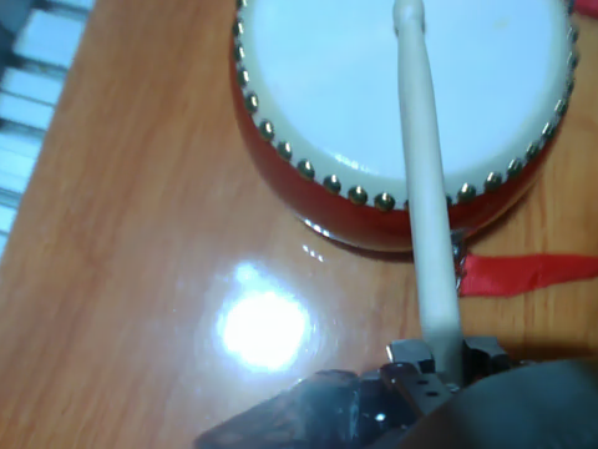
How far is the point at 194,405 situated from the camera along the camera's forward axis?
347 mm

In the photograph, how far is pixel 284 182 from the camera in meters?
0.286

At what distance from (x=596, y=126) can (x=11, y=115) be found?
389mm

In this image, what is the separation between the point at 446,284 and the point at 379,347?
173 millimetres

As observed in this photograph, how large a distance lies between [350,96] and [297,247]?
0.426ft

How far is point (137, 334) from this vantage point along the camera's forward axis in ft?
1.174

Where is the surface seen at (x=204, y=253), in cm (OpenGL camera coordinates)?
(-5.9, -1.9, -36.5)

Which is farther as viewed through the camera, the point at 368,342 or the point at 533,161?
the point at 368,342

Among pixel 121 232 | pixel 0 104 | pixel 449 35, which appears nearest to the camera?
pixel 449 35

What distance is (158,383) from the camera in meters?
0.351

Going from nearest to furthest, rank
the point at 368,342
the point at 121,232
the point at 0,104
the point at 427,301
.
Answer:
the point at 427,301 → the point at 368,342 → the point at 121,232 → the point at 0,104

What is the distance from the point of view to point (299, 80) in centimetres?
26.1

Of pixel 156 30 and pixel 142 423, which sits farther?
pixel 156 30

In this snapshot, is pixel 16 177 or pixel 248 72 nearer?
pixel 248 72

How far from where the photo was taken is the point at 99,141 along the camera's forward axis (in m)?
0.384

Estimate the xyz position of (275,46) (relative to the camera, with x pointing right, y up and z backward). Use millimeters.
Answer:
(-11, 82, -265)

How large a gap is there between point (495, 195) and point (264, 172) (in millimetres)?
119

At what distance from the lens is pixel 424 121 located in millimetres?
209

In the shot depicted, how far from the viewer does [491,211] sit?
0.915 ft

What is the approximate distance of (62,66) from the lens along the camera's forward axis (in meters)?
0.397

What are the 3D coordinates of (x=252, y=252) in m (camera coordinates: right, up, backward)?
(-0.030, -0.018, -0.363)

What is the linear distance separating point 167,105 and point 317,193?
0.162 meters

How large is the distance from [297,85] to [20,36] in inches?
9.58
